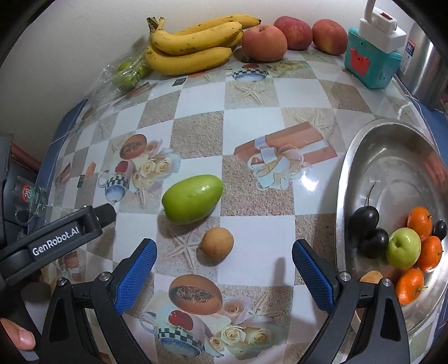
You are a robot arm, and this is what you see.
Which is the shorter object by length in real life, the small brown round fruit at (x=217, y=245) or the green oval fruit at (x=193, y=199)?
the small brown round fruit

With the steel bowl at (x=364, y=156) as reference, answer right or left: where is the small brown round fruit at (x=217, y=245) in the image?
left

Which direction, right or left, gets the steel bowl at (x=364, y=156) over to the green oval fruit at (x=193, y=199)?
left

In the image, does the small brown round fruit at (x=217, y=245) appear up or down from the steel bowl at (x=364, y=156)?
down

